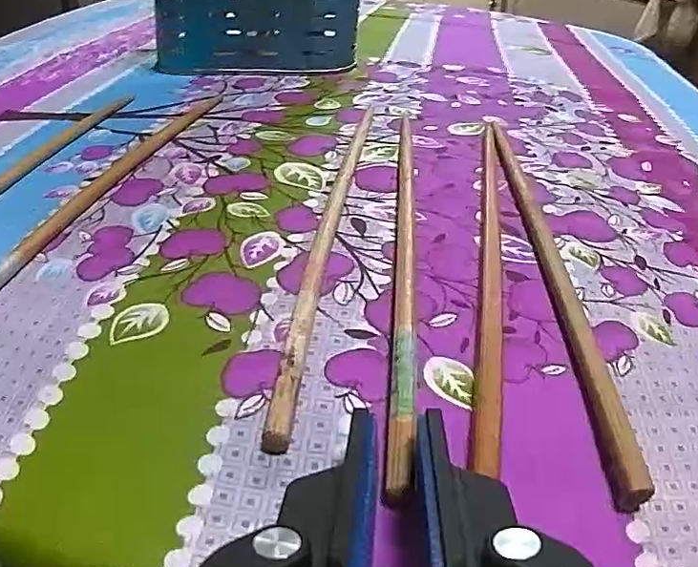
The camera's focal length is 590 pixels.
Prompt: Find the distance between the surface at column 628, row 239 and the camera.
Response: Looking through the camera, the surface at column 628, row 239 is about 21.8cm away.

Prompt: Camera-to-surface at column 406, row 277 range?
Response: The estimated depth of the surface at column 406, row 277 from the camera is 18.5cm.

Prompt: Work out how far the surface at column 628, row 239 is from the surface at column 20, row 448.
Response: The real-world distance between the surface at column 628, row 239 and the surface at column 20, row 448 is approximately 22.4cm.

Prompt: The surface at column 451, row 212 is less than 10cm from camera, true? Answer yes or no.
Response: no

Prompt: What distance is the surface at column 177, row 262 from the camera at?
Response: Relative to the camera, the surface at column 177, row 262 sits at a depth of 19.2cm.

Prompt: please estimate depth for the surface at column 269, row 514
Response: Along the camera's viewing axis, the surface at column 269, row 514 is 11.6cm out.

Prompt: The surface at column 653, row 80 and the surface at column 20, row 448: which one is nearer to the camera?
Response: Out of the surface at column 653, row 80 and the surface at column 20, row 448, closest to the camera is the surface at column 20, row 448.

